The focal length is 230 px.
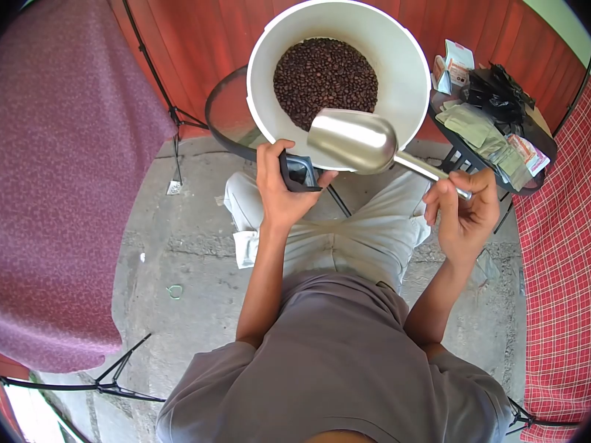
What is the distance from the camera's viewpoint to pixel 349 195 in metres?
1.152

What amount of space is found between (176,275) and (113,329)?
50.7cm

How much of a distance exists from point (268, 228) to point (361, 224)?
27.9 cm

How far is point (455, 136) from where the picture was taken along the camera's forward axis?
18.25 inches

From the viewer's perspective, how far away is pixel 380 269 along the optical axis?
427mm

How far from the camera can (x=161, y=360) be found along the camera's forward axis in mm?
828

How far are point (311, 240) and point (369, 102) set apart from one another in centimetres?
31.4

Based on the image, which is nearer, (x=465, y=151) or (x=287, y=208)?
(x=287, y=208)

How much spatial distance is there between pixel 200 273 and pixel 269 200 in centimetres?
89.8

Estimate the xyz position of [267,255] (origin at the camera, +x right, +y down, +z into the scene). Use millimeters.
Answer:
(-43, 53, 347)

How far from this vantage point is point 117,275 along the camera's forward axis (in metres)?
1.002

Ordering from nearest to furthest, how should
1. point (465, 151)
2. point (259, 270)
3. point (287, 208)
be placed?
point (287, 208), point (259, 270), point (465, 151)

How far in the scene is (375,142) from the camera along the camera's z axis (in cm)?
22.8

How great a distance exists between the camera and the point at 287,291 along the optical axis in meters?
0.401

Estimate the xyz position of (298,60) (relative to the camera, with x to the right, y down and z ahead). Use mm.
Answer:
(6, -320, 368)

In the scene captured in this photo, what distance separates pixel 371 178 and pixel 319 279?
89.9cm

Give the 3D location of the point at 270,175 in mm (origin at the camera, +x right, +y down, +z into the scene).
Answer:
(-32, -59, 288)

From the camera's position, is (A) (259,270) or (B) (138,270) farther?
(B) (138,270)

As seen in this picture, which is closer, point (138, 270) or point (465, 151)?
point (465, 151)

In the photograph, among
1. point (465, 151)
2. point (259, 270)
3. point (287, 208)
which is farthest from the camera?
point (465, 151)

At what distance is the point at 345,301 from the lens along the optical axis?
13.60 inches

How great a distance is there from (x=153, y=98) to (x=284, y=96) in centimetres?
92.0

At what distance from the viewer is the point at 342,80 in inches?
14.68
